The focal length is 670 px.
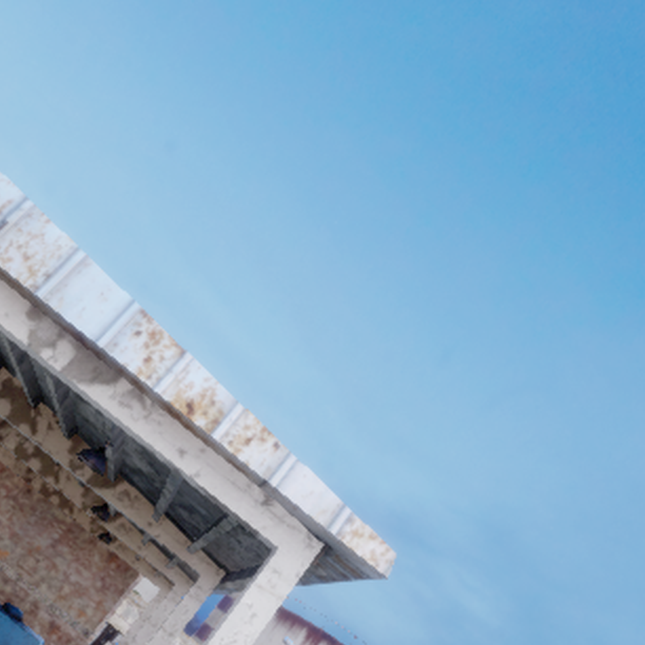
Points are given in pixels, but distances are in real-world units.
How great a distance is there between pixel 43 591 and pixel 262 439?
2163 centimetres

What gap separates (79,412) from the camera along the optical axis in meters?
12.1

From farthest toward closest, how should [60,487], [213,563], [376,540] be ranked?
[60,487] > [213,563] > [376,540]

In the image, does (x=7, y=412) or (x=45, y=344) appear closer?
(x=45, y=344)

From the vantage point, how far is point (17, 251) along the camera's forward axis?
7223 millimetres

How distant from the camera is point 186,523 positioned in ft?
41.8

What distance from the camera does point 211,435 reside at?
277 inches

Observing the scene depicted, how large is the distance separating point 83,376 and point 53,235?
1560mm

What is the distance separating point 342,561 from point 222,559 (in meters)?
6.15

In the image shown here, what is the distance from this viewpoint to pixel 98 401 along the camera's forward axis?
23.7 ft

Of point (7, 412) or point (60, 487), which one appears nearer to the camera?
point (7, 412)

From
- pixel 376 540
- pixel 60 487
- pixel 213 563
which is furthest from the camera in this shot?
pixel 60 487

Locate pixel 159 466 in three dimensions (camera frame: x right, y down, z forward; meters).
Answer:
(-2.72, 2.42, 10.68)

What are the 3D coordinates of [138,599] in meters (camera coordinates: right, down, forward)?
(-17.54, 26.35, 58.83)

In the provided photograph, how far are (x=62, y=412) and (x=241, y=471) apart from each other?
5.79 metres

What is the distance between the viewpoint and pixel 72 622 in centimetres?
2370

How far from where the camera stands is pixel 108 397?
7267 mm

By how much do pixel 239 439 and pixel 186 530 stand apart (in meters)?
7.17

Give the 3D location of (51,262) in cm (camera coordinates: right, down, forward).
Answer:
(-296, -60, 729)

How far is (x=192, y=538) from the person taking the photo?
1352cm

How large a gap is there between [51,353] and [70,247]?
45.9 inches

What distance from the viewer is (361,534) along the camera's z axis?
279 inches
